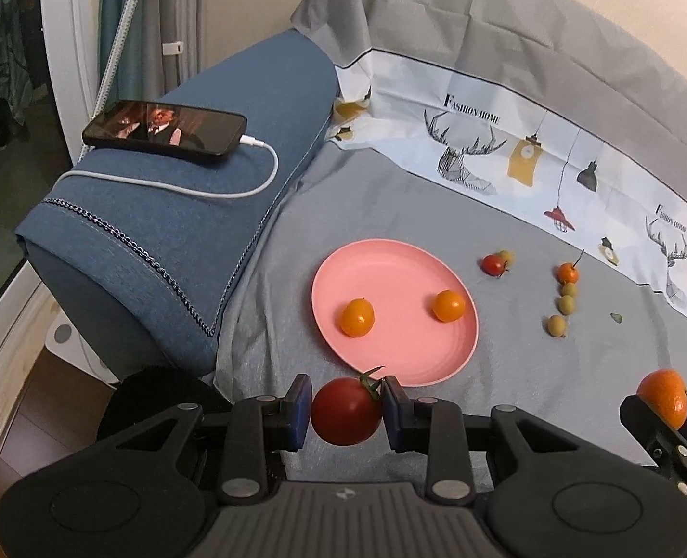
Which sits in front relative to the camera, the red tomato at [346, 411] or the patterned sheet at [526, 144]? the red tomato
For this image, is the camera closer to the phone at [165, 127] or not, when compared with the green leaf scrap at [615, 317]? yes
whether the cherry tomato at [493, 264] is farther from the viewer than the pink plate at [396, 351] yes
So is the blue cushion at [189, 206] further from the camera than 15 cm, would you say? yes
